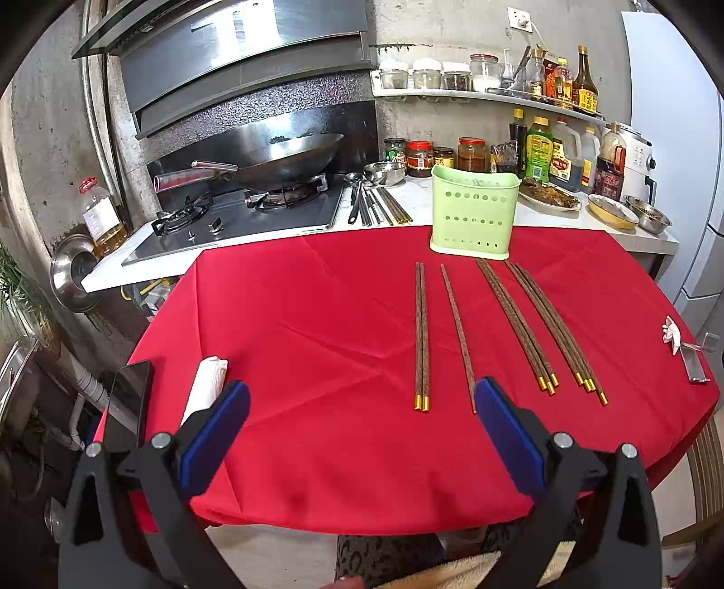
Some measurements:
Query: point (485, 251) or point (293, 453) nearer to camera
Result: Point (293, 453) sits closer.
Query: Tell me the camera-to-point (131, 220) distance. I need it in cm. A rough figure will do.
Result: I'd estimate 97 cm.
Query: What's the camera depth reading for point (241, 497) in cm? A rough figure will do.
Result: Approximately 20 cm.
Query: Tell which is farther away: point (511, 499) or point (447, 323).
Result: That would be point (447, 323).
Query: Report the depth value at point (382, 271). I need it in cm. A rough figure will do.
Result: Depth: 43 cm.
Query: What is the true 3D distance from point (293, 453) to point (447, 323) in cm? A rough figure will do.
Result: My estimate is 23 cm.
